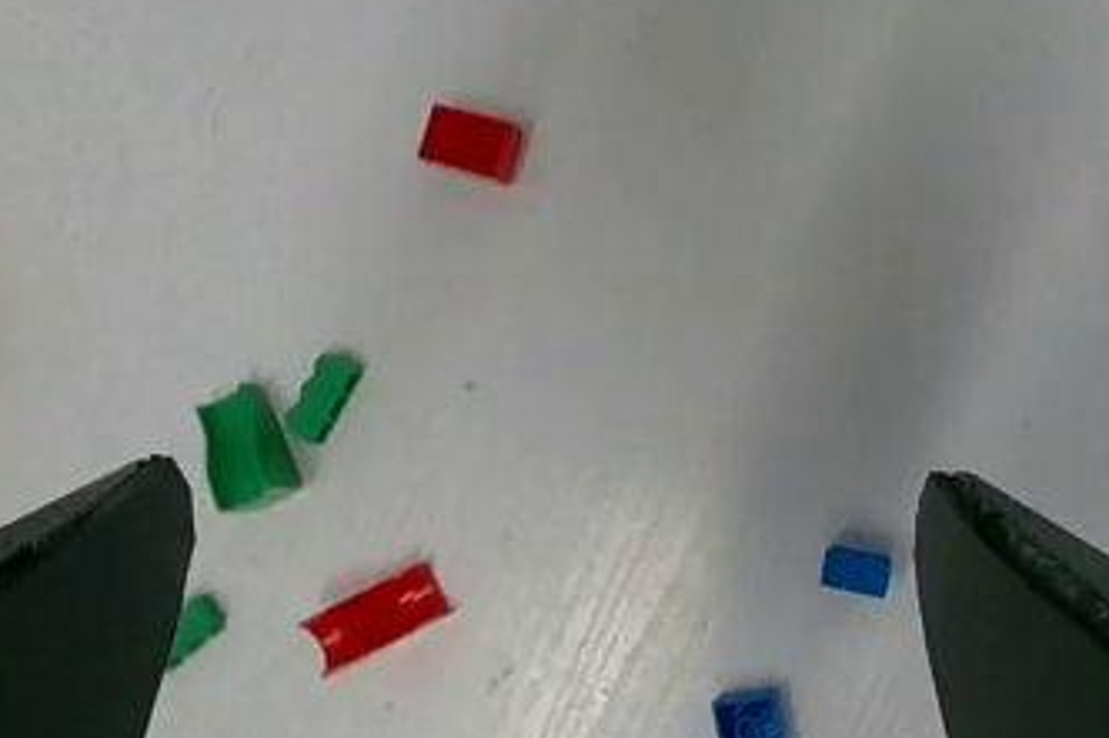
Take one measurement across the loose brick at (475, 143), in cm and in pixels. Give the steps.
Physical size ≈ 2.8 cm
Edges: (422, 130), (523, 155)
Apparent size = √((523 - 422)² + (155 - 130)²) = 104 px
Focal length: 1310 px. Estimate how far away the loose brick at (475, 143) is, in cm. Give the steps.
Distance = focal length × physical size / apparent size = 1310 × 2.8 / 104 = 35.3 cm
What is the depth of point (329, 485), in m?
0.358
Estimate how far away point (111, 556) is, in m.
0.127
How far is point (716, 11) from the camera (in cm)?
34.8
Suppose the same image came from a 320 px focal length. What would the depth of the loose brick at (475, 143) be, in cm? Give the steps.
Distance = focal length × physical size / apparent size = 320 × 2.8 / 104 = 8.6 cm
